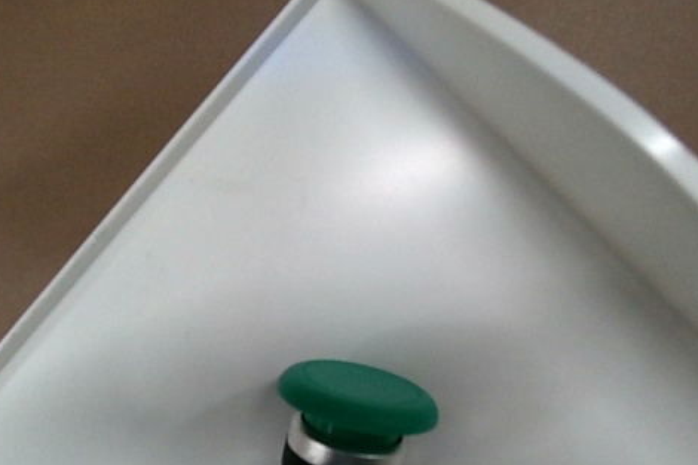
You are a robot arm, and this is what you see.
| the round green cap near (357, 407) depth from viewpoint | 15 cm. |
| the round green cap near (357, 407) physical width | 2 cm. |
